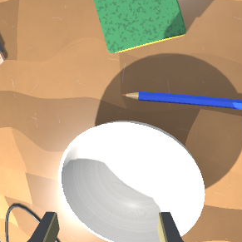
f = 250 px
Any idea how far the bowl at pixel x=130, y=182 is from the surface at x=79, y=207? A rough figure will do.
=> 0.06 metres
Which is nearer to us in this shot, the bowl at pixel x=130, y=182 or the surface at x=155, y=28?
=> The surface at x=155, y=28
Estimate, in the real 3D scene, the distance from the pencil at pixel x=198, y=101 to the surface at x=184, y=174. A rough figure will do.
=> 0.07 metres
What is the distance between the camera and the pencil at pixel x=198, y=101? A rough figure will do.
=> 0.21 metres
